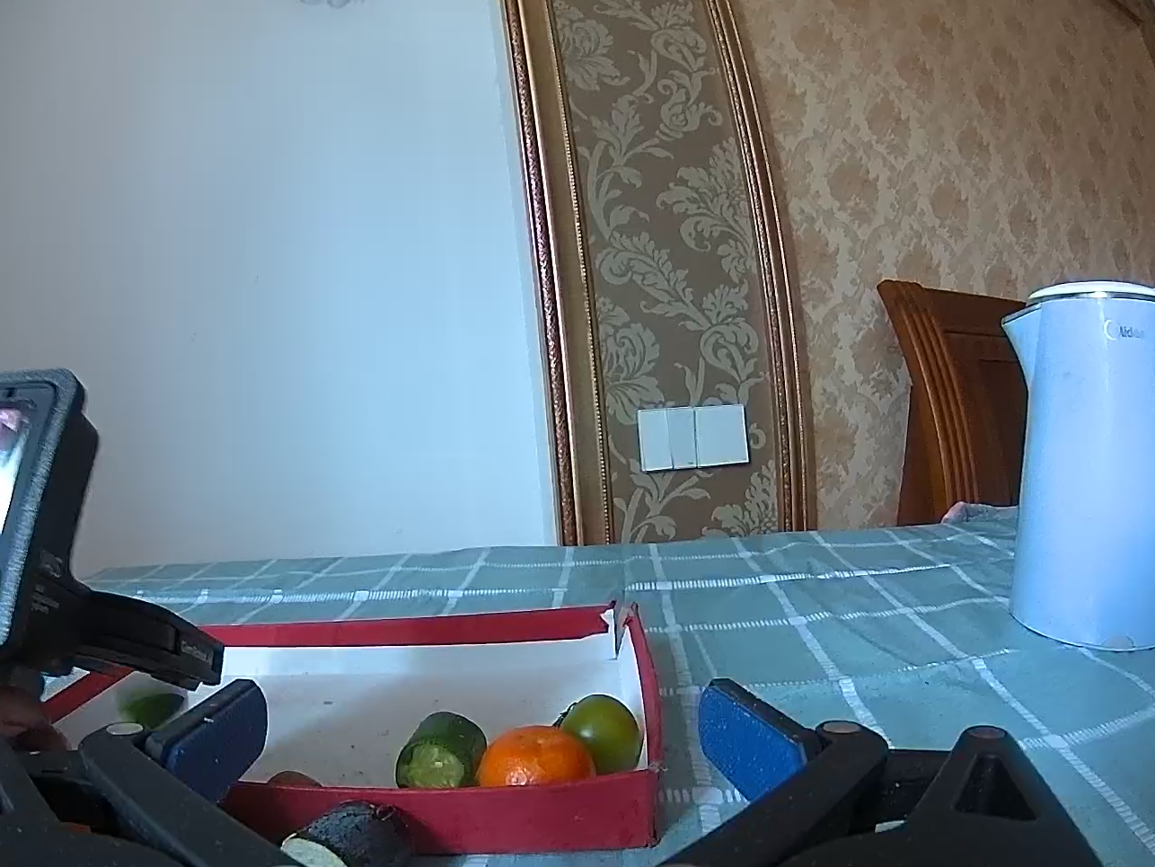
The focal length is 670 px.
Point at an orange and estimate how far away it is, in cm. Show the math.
Location: (533, 756)
Opposite edges: (482, 757), (589, 751)
Size in pixels = √((589 - 482)² + (757 - 751)²) = 107 px
True size ≈ 4.2 cm
Distance from the camera = focal length × true size / size in pixels = 670 × 4.2 / 107 = 26.3 cm
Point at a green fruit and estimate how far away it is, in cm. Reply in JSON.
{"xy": [597, 719], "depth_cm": 27.0}
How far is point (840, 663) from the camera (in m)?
0.352
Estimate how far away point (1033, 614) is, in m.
0.332
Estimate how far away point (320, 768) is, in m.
0.300
